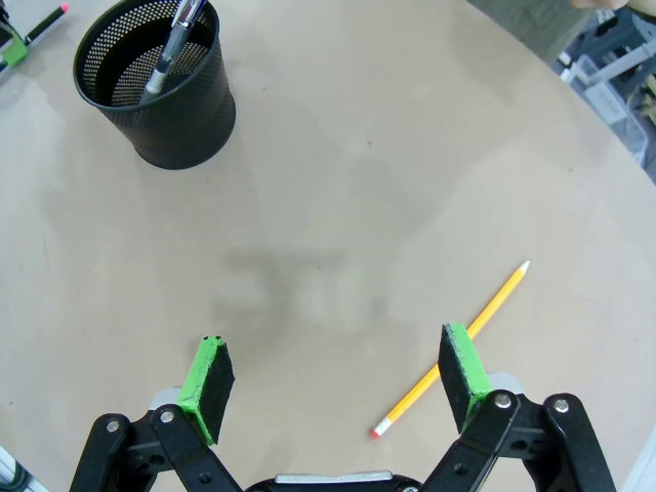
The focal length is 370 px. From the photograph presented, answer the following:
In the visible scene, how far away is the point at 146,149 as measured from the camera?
210mm

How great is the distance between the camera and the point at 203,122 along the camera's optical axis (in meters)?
0.20

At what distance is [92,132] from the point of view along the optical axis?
0.23 metres

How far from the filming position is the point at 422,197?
0.863 ft

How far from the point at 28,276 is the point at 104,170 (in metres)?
0.10

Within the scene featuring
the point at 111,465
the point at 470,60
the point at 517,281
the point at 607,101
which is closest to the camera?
the point at 111,465

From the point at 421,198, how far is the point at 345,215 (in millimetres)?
58

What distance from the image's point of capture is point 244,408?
0.767 ft

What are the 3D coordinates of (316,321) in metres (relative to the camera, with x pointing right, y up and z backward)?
(-0.008, -0.045, -0.246)

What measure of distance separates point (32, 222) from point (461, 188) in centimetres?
33.4

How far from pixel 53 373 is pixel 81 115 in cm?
20.0

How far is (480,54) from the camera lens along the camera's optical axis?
11.18 inches

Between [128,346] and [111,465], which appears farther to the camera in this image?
[128,346]

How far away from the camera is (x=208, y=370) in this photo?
111 mm

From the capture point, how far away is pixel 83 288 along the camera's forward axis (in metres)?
0.23

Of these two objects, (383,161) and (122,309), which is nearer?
(122,309)

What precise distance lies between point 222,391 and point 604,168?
1.252ft

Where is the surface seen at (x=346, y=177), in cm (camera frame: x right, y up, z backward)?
(1.3, 5.3, -25.7)

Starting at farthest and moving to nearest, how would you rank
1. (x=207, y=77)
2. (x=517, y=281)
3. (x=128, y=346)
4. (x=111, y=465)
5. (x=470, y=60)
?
1. (x=470, y=60)
2. (x=517, y=281)
3. (x=128, y=346)
4. (x=207, y=77)
5. (x=111, y=465)

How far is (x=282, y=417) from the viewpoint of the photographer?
0.24 metres

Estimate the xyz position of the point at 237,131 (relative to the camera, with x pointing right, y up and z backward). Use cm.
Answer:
(-6.5, 8.6, -24.9)

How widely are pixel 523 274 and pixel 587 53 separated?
66.79 inches

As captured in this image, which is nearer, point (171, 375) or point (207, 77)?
point (207, 77)
